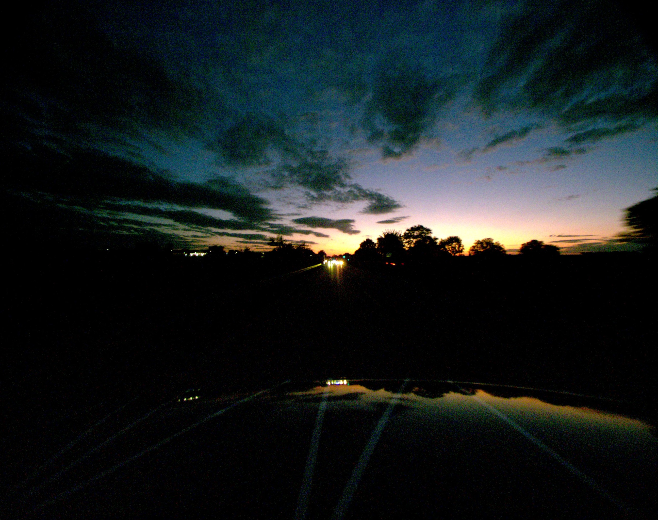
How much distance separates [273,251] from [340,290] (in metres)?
68.1

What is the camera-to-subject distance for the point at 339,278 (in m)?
20.2

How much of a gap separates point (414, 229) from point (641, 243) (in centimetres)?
4049

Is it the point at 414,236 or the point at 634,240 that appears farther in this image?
the point at 414,236

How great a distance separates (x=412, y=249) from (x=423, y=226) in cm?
618

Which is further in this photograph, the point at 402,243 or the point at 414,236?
the point at 402,243

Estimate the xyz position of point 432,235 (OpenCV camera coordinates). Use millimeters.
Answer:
(25437, -6682, 57497)

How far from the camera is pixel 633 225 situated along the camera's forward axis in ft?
61.9

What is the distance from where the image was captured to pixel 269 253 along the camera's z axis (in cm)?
7703

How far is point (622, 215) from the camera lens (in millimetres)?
21308

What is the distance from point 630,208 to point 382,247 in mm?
57650

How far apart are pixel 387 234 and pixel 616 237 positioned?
5568 centimetres

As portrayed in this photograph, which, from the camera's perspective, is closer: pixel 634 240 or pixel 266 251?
pixel 634 240

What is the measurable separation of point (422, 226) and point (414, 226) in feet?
11.5

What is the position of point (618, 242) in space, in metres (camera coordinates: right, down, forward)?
(25.97, -1.78, 20.79)

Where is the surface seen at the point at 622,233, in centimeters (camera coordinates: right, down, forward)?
(2588, -255, 2046)

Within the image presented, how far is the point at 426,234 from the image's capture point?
5568cm

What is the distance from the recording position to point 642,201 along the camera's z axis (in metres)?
20.5

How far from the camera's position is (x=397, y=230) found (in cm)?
7713

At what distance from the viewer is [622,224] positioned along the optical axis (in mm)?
19712

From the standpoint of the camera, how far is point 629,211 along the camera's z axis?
18.2m

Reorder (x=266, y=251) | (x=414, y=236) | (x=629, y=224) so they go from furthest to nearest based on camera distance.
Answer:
1. (x=266, y=251)
2. (x=414, y=236)
3. (x=629, y=224)

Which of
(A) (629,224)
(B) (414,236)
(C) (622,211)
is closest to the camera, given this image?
(A) (629,224)
